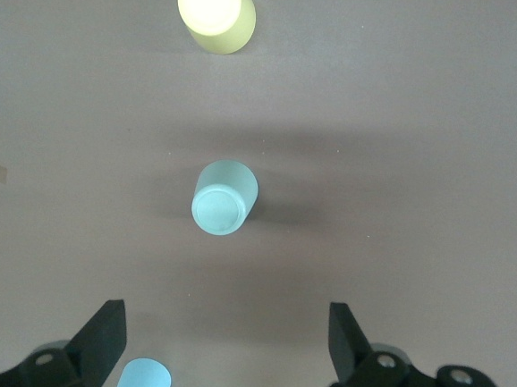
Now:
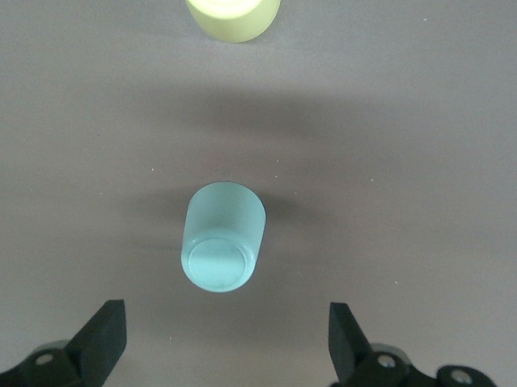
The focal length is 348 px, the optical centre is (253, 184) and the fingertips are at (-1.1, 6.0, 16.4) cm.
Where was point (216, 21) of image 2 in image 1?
[207, 38]
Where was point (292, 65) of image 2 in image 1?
[269, 67]
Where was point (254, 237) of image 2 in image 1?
[247, 194]
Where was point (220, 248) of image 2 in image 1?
[220, 198]
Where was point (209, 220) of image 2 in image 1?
[212, 180]
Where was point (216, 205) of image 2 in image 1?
[218, 172]
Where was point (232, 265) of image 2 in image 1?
[228, 211]
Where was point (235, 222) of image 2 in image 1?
[231, 181]
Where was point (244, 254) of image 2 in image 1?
[238, 205]
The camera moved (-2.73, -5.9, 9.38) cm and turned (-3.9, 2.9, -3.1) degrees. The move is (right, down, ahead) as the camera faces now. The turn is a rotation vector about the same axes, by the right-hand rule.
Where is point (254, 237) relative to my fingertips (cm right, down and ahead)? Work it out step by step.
Same point in image 1: (247, 194)
Lens distortion: small
Without the rotation = (247, 194) rotated by (3.9, -2.9, 3.1) degrees = (229, 169)
Parallax in y = 169 - 237 = -68 px
Pixels from centre = 169 - 184 = -15 px
Depth = (focal length × move down - pixels from centre × move ahead) / parallax = (348 × (-5.9) - (-15) × 9.38) / (-68) = (-2053.2 - (-140.7)) / (-68) = -1912.5 / (-68) = 28.1 cm
Right of the camera = (x - centre x) × depth / focal length = (254 - 253) × 28.1 / 348 = 0.1 cm
Down from the camera = (y - centre y) × depth / focal length = (237 - 184) × 28.1 / 348 = 4.3 cm
From the fingertips = (right, down, depth) - fingertips = (0.1, 4.3, 28.1) - (-1.1, 6.0, 16.4) = (1.2, -1.7, 11.7) cm
Between the fingers? no
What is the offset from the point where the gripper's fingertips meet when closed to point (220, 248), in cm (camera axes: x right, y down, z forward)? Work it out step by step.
Same point in image 1: (220, 198)
Lens distortion: small
Without the rotation = (220, 198) rotated by (3.9, -2.9, 3.1) degrees = (202, 172)
Parallax in y = 172 - 248 = -76 px
Pixels from centre = 172 - 184 = -12 px
Depth = (focal length × move down - pixels from centre × move ahead) / parallax = (348 × (-5.9) - (-12) × 9.38) / (-76) = (-2053.2 - (-112.56)) / (-76) = -1940.64 / (-76) = 25.5 cm
Right of the camera = (x - centre x) × depth / focal length = (220 - 253) × 25.5 / 348 = -2.4 cm
Down from the camera = (y - centre y) × depth / focal length = (248 - 184) × 25.5 / 348 = 4.7 cm
From the fingertips = (right, down, depth) - fingertips = (-2.4, 4.7, 25.5) - (-1.1, 6.0, 16.4) = (-1.3, -1.3, 9.1) cm
Between the fingers? no
